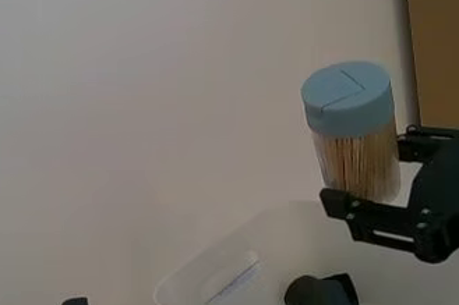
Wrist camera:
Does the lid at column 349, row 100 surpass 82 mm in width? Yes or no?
no
